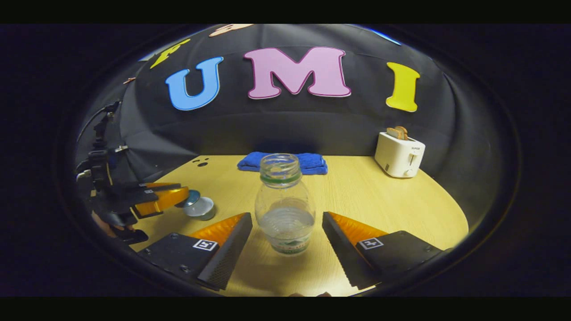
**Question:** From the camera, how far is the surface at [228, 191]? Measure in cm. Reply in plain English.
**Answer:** Seen from the camera, the surface at [228, 191] lies at a depth of 38.8cm.

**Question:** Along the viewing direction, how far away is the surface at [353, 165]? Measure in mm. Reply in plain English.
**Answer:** From the viewpoint of this photo, the surface at [353, 165] is 501mm away.

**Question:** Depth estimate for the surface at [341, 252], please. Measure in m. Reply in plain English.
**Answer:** The z-distance from the camera to the surface at [341, 252] is 0.084m.

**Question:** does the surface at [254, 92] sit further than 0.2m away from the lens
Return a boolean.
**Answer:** True

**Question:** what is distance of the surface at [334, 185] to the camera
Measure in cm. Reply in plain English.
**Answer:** From the viewpoint of this photo, the surface at [334, 185] is 39.2cm away.

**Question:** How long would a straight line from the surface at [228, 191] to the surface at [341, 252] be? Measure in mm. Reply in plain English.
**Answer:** The distance separating the surface at [228, 191] and the surface at [341, 252] is roughly 378mm.

